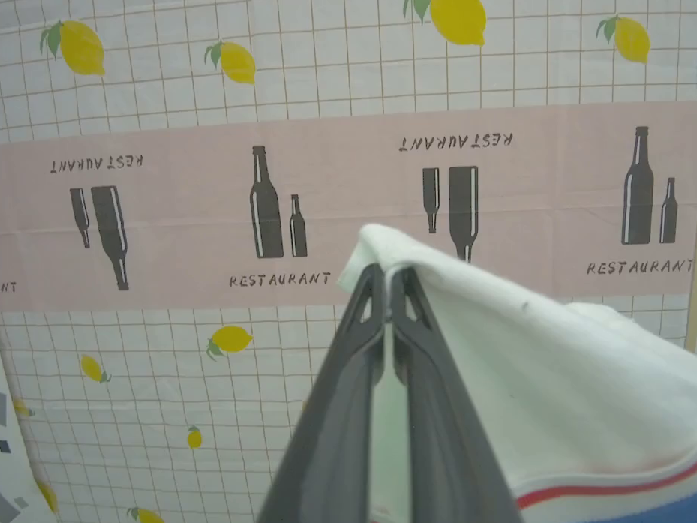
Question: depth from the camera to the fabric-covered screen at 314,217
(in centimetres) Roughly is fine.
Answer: 60

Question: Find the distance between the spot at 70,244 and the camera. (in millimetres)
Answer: 664

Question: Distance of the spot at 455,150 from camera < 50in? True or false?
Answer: True.

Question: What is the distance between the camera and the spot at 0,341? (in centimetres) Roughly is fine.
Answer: 73

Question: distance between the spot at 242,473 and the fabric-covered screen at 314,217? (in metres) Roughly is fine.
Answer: 0.52

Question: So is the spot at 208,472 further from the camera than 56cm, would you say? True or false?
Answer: True.

